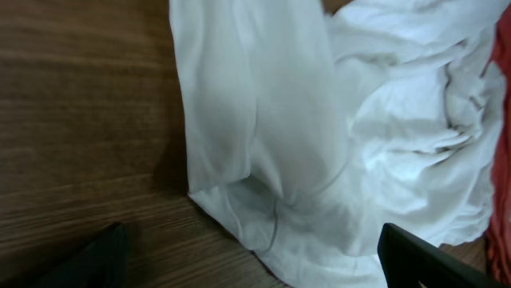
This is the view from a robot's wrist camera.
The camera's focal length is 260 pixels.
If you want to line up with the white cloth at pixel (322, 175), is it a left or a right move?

right

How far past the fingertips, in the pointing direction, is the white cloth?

4.5 cm

